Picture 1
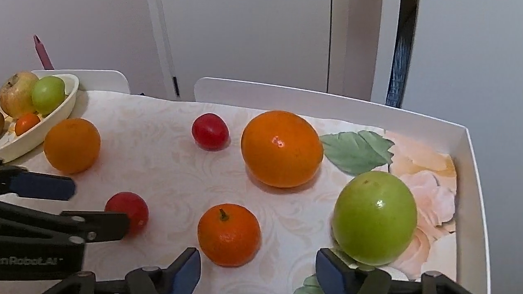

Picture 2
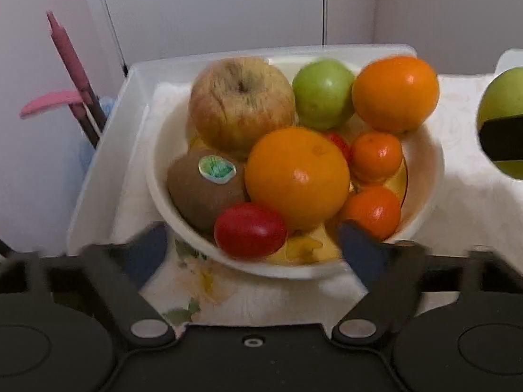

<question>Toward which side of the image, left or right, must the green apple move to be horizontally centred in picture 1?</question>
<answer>left</answer>
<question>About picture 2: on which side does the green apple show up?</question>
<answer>right</answer>
